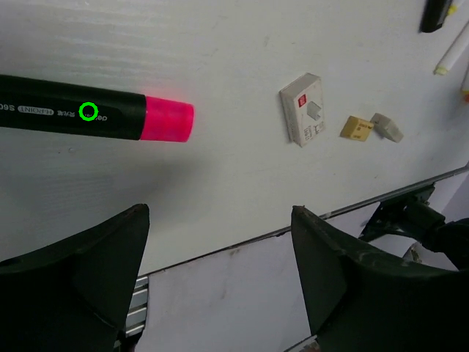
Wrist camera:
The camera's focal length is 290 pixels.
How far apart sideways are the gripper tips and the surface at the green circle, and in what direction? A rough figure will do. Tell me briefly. Around 7 cm to the left.
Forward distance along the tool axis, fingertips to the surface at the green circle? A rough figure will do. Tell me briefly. Close to 4 cm.
